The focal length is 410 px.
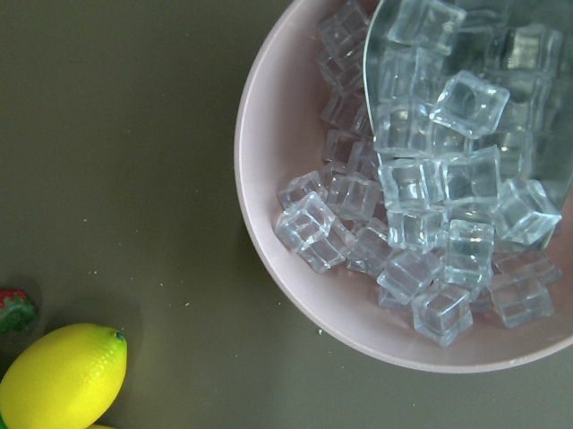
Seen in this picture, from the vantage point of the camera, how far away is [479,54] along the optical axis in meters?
0.19

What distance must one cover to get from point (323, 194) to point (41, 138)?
218 mm

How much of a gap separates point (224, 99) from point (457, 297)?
7.71 inches

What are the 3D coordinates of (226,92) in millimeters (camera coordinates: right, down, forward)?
(-43, -84, 289)

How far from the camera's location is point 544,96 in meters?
0.19

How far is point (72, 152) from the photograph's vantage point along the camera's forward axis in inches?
12.01

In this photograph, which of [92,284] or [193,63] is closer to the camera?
[193,63]

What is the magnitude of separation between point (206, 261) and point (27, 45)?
0.674ft

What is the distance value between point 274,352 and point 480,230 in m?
0.17

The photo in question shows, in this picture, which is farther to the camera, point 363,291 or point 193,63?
point 193,63

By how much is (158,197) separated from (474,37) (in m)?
0.22

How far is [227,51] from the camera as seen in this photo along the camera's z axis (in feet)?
0.94

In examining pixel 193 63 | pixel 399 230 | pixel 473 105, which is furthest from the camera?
pixel 193 63

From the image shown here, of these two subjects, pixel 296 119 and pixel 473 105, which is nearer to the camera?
pixel 473 105

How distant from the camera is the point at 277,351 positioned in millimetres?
302

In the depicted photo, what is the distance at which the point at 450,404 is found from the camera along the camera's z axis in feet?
0.96

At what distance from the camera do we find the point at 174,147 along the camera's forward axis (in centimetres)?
29.7

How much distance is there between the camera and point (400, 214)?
0.20 metres

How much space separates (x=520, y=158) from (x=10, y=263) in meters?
0.35

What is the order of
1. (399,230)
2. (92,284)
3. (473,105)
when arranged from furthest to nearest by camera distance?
1. (92,284)
2. (399,230)
3. (473,105)

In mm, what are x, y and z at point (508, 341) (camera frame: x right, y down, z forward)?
(108, 63, 202)

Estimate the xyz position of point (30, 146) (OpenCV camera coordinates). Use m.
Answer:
(-0.191, -0.050, 0.308)

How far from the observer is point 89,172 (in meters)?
0.30
